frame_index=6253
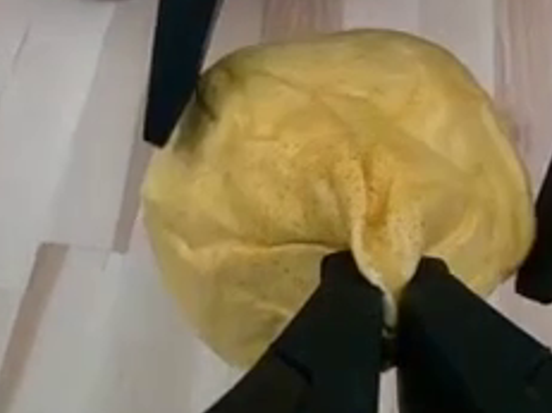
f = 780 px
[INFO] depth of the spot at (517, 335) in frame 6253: 78 mm
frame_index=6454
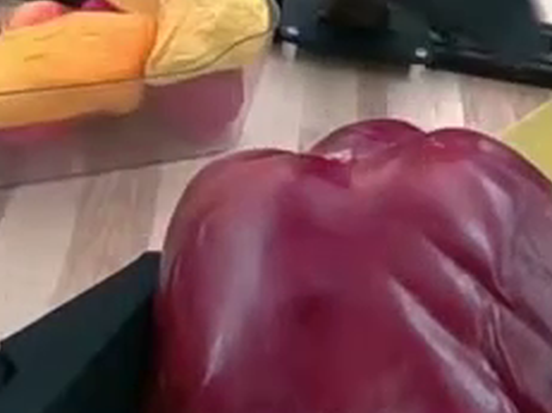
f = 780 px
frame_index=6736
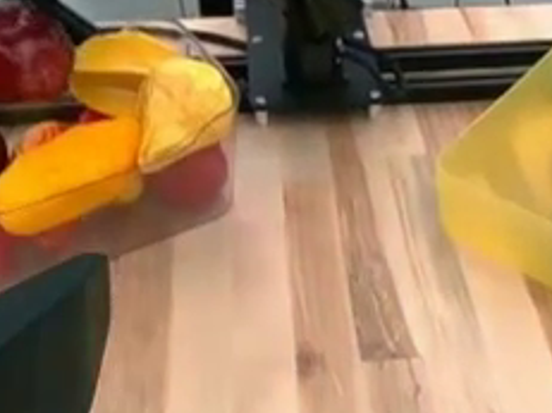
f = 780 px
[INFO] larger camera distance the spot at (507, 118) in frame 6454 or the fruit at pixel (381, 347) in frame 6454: the spot at (507, 118) in frame 6454
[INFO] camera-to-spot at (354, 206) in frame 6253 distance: 111 mm
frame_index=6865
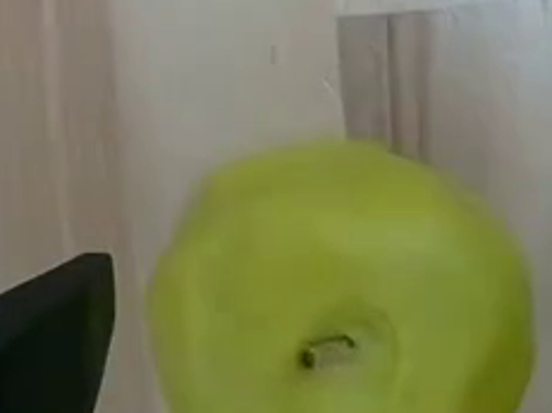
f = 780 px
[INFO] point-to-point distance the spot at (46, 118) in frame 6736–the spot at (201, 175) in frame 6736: 209 mm
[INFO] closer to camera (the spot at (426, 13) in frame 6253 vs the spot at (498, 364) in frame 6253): the spot at (498, 364) in frame 6253
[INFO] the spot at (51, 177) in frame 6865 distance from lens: 190 mm
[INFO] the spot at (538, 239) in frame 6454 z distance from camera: 84 mm
